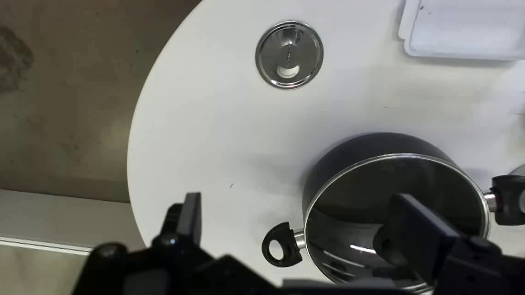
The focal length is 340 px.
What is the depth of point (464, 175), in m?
0.45
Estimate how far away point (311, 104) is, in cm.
54.6
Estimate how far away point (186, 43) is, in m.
0.53
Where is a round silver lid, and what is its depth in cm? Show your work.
Pixel: (289, 51)
Edges: (255, 55), (322, 55)
Size in the image = 322 − 255 = 67 px
Actual size ≈ 10.0 cm
Distance = focal length × actual size ÷ size in the image = 340 × 10.0 ÷ 67 = 50.7 cm
